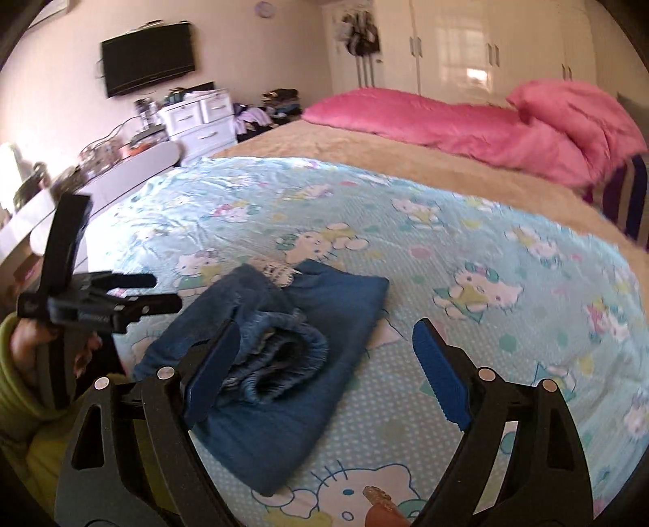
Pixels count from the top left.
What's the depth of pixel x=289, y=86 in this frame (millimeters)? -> 2355 millimeters
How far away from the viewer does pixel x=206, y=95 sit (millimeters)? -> 1381 millimeters
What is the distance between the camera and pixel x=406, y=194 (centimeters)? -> 46.8 centimeters
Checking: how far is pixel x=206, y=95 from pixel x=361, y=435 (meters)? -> 2.007 meters
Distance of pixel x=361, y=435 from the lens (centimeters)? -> 15.6 centimeters
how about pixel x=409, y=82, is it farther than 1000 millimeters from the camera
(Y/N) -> Y
